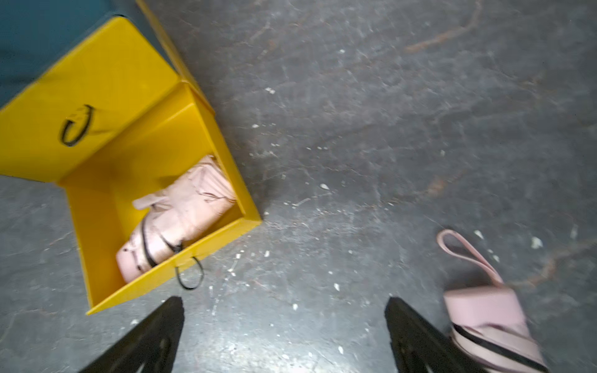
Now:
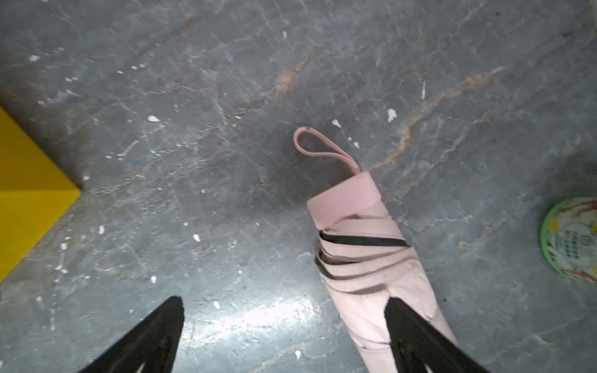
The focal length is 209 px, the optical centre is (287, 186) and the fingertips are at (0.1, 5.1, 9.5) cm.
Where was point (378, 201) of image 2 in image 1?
[522, 322]
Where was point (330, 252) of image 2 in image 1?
[468, 349]
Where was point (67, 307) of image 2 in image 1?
[227, 301]
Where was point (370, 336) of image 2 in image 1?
out of view
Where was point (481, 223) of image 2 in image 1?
out of view
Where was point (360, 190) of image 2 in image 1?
[506, 306]
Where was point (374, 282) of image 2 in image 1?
out of view
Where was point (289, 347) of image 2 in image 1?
out of view
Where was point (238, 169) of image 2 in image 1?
[383, 244]
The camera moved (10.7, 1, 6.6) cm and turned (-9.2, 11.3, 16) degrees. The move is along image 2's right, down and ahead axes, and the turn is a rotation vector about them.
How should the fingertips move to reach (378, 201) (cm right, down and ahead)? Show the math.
Same point in image 1: (522, 322)
Lens distortion: small
Without the rotation = (522, 322) rotated by (9.2, -11.3, -16) degrees = (452, 213)
Disparity in x = 452 - 378 = 74 px
Pixels from centre = 452 - 287 = 165 px
Depth = (focal length * move right - pixels from centre * move ahead) / disparity = (209 * 10.7 - 165 * 6.6) / 74 = (2236.3 - 1089) / 74 = 1147.3 / 74 = 15.5 cm
Right of the camera = (x - centre x) * depth / focal length = (378 - 287) * 15.5 / 209 = 6.7 cm
Down from the camera = (y - centre y) * depth / focal length = (201 - 186) * 15.5 / 209 = 1.1 cm
Offset = (right, down, depth) - fingertips = (6.7, 1.1, 15.5) - (0.1, 5.1, 9.5) = (6.6, -4.0, 6.0) cm
Between the fingers? no
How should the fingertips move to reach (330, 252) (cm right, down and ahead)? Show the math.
Same point in image 1: (468, 349)
Lens distortion: small
Without the rotation = (468, 349) rotated by (9.2, -11.3, -16) degrees = (420, 246)
Disparity in x = 420 - 330 = 90 px
Pixels from centre = 420 - 287 = 133 px
Depth = (focal length * move right - pixels from centre * move ahead) / disparity = (209 * 10.7 - 133 * 6.6) / 90 = (2236.3 - 877.8) / 90 = 1358.5 / 90 = 15.1 cm
Right of the camera ~ 3.1 cm
Down from the camera ~ 4.4 cm
Offset = (right, down, depth) - fingertips = (3.1, 4.4, 15.1) - (0.1, 5.1, 9.5) = (3.0, -0.7, 5.6) cm
Between the fingers? no
